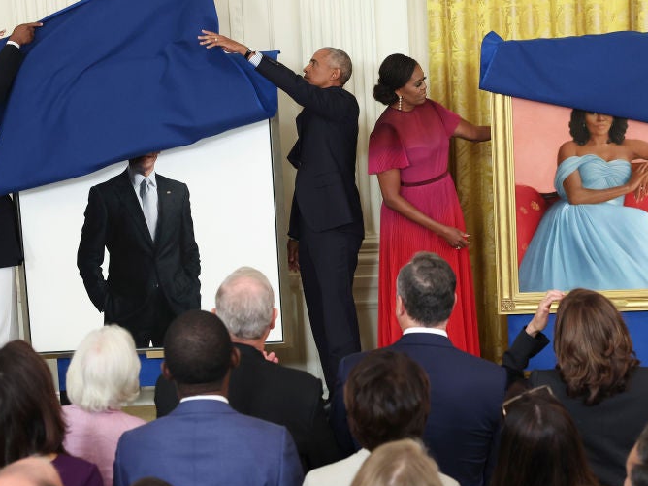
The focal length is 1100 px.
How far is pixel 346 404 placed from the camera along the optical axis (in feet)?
8.57

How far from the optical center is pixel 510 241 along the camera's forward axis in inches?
194

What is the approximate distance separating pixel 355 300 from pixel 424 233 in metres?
0.79

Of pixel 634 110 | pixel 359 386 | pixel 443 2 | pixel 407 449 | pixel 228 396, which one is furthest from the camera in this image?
pixel 443 2

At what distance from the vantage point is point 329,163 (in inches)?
209

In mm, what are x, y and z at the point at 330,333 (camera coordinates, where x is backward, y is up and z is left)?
(-5374, -440, -31)

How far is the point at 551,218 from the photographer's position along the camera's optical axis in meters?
4.87

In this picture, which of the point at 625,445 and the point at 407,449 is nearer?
the point at 407,449

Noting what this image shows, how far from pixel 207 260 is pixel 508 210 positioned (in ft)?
4.67

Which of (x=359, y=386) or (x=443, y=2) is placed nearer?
(x=359, y=386)

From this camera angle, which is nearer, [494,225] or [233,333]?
[233,333]

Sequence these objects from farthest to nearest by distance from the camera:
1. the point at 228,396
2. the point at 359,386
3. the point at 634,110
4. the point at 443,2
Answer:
1. the point at 443,2
2. the point at 634,110
3. the point at 228,396
4. the point at 359,386

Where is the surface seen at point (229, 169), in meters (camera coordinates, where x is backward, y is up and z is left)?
(-5.15, 0.34, 0.44)

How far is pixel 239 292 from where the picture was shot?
3.23 metres

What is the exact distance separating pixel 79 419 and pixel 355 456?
85 centimetres

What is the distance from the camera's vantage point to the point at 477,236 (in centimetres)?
591

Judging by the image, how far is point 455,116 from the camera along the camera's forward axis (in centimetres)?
536

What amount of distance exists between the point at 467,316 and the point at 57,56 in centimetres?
230

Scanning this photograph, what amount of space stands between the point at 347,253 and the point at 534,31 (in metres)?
1.55

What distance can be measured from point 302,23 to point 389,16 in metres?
0.46

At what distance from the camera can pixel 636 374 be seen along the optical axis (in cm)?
299

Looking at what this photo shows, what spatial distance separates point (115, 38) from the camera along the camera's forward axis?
5.16 m

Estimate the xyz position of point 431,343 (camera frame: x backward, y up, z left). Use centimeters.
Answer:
(-308, -28, -30)
